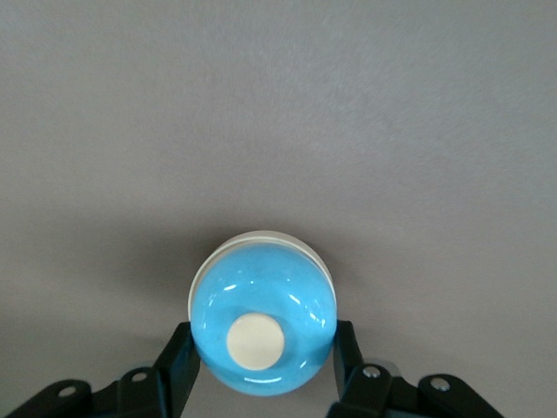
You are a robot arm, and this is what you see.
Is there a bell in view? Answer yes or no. yes
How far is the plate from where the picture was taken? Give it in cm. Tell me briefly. I can't answer that: there isn't a plate in the photo.
